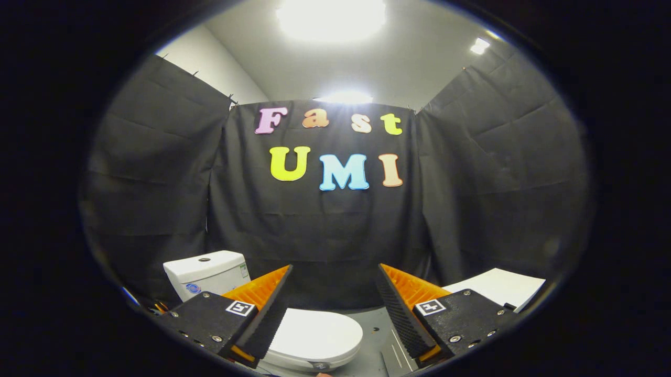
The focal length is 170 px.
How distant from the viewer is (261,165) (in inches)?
46.01

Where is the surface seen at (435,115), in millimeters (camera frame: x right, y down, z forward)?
(784, -748, 1104)

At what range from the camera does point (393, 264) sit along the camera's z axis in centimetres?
110.3

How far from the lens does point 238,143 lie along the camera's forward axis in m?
1.164

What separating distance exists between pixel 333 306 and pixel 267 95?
371.7 cm

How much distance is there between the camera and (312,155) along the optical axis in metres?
1.237

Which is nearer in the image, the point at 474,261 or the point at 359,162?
the point at 474,261

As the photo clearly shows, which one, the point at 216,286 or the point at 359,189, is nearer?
the point at 216,286

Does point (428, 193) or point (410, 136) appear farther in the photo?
point (410, 136)

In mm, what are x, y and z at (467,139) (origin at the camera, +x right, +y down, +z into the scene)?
(802, -405, 808)

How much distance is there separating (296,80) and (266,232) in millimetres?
2771

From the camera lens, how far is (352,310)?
1002mm

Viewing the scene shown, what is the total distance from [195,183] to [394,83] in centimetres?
303.8

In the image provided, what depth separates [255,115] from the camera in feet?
4.133

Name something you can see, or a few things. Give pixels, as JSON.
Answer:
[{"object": "toilet lid", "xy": [314, 332]}, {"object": "bright ceiling lamp", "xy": [330, 18]}]

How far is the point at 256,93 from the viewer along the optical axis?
216.4cm

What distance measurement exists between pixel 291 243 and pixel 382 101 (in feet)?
9.857

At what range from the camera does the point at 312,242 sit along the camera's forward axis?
1.086 m
